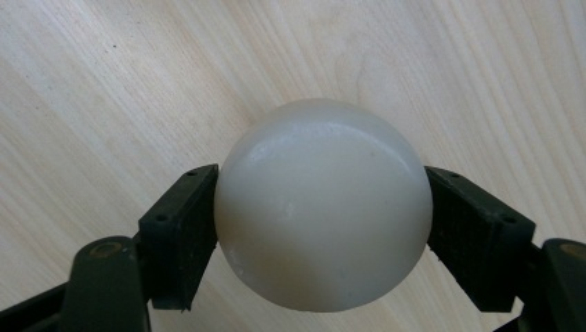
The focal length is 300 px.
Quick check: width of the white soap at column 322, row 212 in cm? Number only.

5.8

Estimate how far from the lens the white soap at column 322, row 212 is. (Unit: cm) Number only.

7.5

